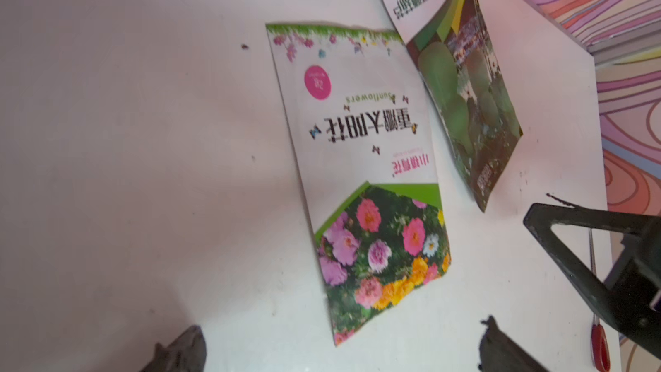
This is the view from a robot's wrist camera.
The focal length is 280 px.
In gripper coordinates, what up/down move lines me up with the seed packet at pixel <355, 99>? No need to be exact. 6 centimeters up.
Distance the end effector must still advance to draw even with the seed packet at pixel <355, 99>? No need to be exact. 10 centimeters.
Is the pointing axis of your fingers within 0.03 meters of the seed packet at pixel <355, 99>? No.
